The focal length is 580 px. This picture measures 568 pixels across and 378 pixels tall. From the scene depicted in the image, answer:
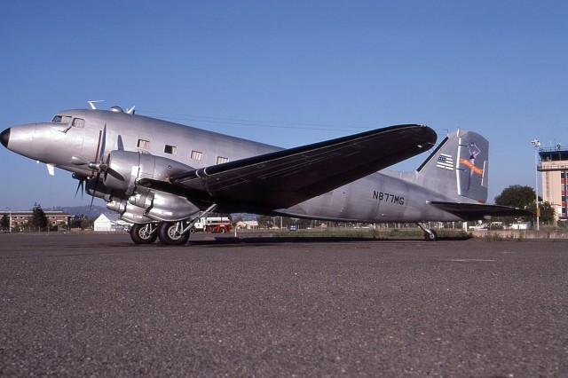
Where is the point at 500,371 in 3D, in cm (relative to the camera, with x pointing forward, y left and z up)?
(288, -107, -90)

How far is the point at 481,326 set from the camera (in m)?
4.07

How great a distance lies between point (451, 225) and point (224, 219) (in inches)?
1136

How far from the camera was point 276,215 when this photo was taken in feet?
63.4

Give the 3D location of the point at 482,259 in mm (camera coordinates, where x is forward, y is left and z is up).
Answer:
(10664, -3628, -1291)

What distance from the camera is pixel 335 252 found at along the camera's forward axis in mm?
13016

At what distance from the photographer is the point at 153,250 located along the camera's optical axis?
13516mm

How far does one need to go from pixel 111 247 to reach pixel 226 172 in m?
3.82

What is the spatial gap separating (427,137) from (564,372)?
12272 mm

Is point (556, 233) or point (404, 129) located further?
point (556, 233)

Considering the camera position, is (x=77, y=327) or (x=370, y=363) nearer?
(x=370, y=363)

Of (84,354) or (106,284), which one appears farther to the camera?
(106,284)

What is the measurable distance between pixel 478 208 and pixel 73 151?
46.3 ft

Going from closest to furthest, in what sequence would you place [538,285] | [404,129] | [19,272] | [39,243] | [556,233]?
[538,285] < [19,272] < [404,129] < [39,243] < [556,233]

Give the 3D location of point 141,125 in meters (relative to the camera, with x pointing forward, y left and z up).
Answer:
(17.45, 4.26, 1.90)

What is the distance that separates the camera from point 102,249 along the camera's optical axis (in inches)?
558

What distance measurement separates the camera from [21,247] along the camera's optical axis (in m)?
16.9

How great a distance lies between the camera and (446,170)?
2272cm

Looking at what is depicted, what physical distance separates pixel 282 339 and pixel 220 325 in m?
0.66

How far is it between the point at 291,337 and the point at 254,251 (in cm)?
970

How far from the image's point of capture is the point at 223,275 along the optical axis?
299 inches

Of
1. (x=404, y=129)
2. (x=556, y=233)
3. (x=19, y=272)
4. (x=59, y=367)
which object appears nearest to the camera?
(x=59, y=367)

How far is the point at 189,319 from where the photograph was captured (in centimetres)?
437
